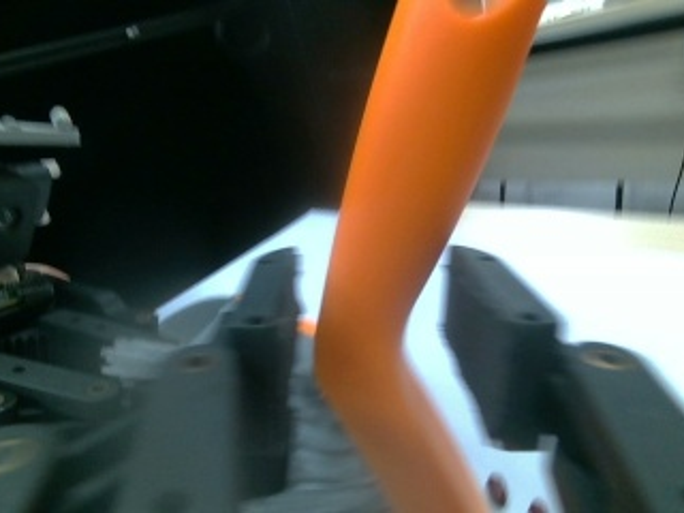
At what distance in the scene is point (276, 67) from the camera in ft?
4.110

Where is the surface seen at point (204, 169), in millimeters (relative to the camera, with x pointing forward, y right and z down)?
(1078, -323, -203)

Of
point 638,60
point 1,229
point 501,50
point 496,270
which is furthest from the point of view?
point 638,60

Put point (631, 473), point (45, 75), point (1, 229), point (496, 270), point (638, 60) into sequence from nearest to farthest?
point (631, 473) → point (496, 270) → point (1, 229) → point (45, 75) → point (638, 60)

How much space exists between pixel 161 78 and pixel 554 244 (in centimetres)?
95.1

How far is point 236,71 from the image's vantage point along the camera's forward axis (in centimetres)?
116.7

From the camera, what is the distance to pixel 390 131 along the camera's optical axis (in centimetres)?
7.5

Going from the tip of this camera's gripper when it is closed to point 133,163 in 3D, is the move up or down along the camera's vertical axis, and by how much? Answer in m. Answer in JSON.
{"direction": "up", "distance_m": 0.204}

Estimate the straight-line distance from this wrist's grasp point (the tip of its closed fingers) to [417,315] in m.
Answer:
0.272

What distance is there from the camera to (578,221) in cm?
46.9

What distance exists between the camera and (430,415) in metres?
0.090

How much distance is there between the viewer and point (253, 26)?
3.953ft

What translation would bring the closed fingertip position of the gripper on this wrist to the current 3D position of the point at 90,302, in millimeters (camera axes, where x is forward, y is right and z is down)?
(44, -92, 10)

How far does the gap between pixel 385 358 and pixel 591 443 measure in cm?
3.7

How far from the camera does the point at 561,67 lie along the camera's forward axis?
1.284 meters

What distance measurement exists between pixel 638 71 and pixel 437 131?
1408mm

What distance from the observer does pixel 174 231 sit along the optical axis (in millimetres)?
1011

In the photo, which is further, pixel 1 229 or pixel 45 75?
pixel 45 75

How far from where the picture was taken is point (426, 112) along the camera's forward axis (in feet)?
0.238

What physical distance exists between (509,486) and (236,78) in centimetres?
114.8

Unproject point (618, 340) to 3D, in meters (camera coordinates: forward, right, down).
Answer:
(0.292, 0.172, 0.053)

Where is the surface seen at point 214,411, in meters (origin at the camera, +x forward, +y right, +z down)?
(0.057, -0.016, 0.019)

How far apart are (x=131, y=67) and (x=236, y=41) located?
1.004 feet

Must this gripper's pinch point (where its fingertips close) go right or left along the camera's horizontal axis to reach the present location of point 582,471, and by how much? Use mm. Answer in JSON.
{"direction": "right", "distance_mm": 26}

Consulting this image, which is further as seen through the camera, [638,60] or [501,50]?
[638,60]

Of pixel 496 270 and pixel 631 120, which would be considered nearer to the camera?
pixel 496 270

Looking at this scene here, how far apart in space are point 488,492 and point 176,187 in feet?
3.138
